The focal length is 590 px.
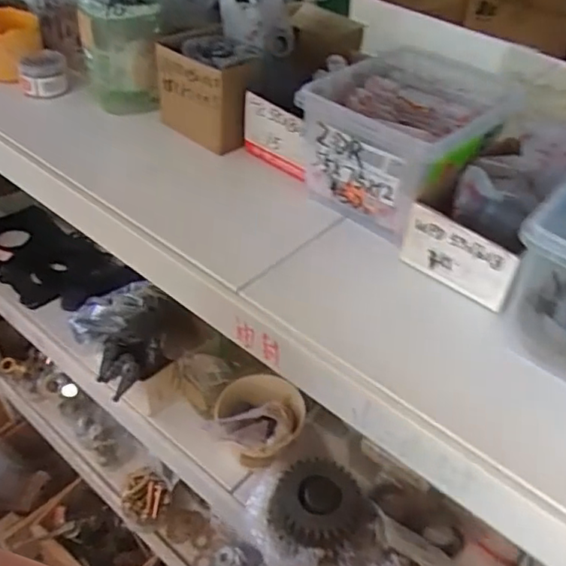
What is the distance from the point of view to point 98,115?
2.360 ft

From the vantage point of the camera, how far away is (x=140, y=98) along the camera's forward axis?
726 mm

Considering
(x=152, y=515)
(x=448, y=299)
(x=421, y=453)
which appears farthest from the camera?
(x=152, y=515)

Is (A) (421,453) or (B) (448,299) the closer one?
(A) (421,453)

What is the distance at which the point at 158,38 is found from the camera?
0.648 m

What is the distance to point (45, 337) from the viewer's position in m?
0.900

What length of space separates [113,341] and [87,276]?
240mm

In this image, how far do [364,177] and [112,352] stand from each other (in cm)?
42.1

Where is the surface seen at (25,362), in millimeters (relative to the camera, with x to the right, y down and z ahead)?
(-516, 159, 1190)

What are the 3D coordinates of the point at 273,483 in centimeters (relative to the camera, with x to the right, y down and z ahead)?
(-1.1, 23.7, 69.7)

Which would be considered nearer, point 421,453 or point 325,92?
point 421,453

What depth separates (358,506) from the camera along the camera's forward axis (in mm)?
676

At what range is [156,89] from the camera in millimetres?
710

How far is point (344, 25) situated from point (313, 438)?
547 mm

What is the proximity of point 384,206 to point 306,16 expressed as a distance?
0.342 metres

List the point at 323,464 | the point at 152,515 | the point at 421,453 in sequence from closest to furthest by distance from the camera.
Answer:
the point at 421,453 → the point at 323,464 → the point at 152,515

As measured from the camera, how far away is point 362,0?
109.0 centimetres

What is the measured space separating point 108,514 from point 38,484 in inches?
6.28

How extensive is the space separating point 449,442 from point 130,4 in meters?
0.539

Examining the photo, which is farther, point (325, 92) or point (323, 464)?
point (323, 464)

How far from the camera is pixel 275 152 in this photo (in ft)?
2.131

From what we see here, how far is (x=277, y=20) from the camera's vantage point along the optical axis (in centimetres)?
63.3

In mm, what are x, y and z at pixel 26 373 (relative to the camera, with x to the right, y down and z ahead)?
(-509, 180, 1179)
